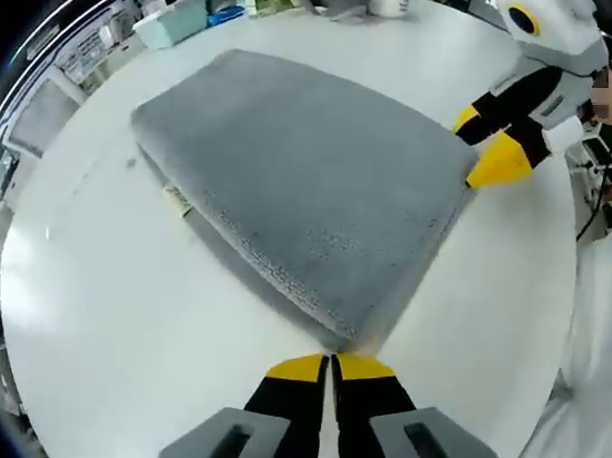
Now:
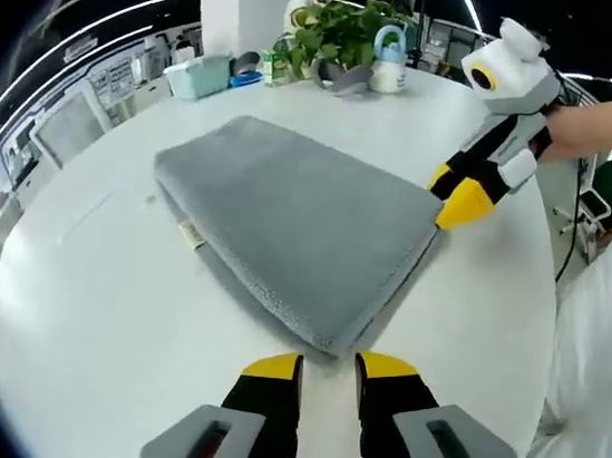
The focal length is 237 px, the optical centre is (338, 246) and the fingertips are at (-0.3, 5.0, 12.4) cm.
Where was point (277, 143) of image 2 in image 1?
[271, 75]
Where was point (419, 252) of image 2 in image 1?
[449, 213]
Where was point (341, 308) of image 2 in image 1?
[366, 281]
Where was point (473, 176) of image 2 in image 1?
[512, 135]
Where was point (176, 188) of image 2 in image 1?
[156, 146]
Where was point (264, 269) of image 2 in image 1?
[268, 241]
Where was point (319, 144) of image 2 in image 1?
[321, 72]
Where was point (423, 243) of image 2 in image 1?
[452, 203]
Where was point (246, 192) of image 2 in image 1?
[240, 141]
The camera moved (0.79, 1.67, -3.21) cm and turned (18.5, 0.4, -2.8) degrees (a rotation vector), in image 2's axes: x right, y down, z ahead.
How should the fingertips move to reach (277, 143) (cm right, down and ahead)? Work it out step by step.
Match in image 1: (271, 75)
Lens distortion: too large to triangulate
Depth by eye ≈ 27.3 cm
Right of the camera ≈ -7.7 cm
Down from the camera ≈ -13.1 cm
Offset = (right, down, depth) − fingertips = (-7.7, -13.1, 27.3) − (-0.3, 5.0, 12.4) = (-7.4, -18.1, 14.9) cm
Would closing now pinch that exact spot? no
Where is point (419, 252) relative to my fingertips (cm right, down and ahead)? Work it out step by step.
Match in image 1: (449, 213)
Lens distortion: too large to triangulate
Depth by eye ≈ 17.9 cm
Right of the camera ≈ 6.4 cm
Down from the camera ≈ 0.5 cm
Offset = (right, down, depth) − fingertips = (6.4, 0.5, 17.9) − (-0.3, 5.0, 12.4) = (6.7, -4.5, 5.5) cm
Would closing now pinch that exact spot? no
